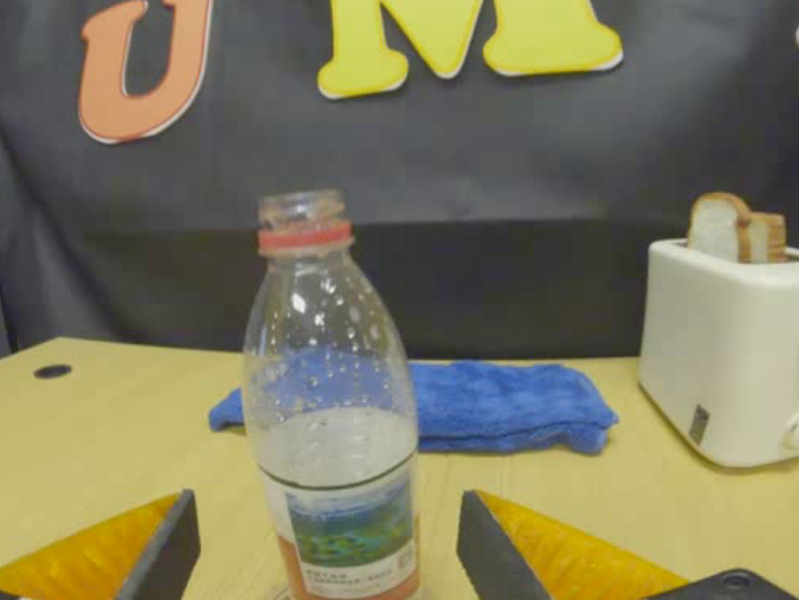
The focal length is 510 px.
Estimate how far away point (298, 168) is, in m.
0.623
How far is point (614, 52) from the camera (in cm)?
43.0
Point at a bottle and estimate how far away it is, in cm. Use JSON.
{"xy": [323, 356], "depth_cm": 15.8}
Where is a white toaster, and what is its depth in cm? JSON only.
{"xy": [746, 324], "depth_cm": 26.0}
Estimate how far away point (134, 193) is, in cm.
74.8
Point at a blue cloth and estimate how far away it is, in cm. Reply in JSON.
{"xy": [495, 407], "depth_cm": 41.7}
